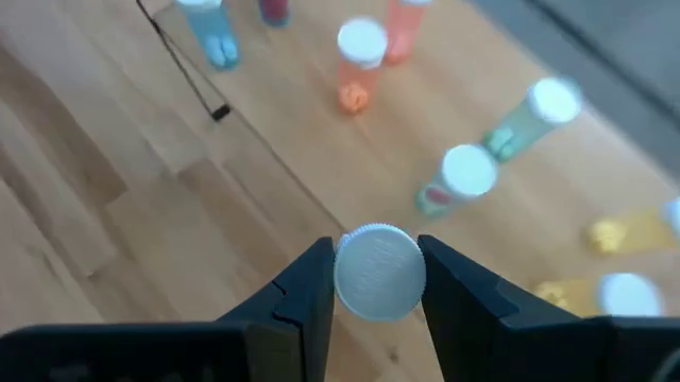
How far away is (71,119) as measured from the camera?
372mm

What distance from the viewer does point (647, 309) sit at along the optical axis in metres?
0.15

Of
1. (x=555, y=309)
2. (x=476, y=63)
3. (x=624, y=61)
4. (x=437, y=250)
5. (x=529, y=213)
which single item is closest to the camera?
(x=555, y=309)

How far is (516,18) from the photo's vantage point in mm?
1594

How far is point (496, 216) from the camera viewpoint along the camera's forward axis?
22.5 centimetres

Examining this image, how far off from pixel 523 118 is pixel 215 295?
0.999 ft

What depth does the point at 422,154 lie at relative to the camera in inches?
9.25

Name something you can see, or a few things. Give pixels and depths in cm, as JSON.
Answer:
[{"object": "light-wood shelf", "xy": [129, 159], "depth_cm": 36.5}]

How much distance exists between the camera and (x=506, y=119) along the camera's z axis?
0.22 metres

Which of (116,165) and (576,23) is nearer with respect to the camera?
(116,165)

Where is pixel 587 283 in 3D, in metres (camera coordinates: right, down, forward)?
(0.150, 0.058, 0.213)

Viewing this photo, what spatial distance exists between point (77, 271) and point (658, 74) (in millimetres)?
2176

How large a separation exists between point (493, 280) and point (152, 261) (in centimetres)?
35.1

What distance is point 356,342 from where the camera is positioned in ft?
1.09

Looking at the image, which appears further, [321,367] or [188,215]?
[188,215]

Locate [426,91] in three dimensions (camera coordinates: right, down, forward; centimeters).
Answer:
(5.8, -7.3, 25.1)

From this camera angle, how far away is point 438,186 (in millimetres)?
186

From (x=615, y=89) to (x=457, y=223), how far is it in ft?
5.88
